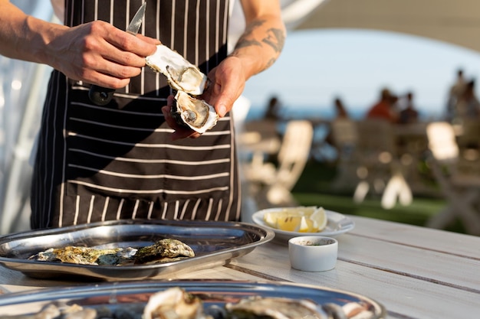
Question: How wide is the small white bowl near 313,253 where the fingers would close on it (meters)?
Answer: Around 0.069 meters, I'd say.

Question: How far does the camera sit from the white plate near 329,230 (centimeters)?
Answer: Roughly 134.7 centimeters from the viewpoint.

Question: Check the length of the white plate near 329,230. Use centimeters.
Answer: My estimate is 16.7 centimeters.

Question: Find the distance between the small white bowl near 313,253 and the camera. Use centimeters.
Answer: That's 115.6 centimeters.

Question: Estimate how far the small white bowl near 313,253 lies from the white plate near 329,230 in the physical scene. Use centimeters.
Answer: My estimate is 19.6 centimeters.

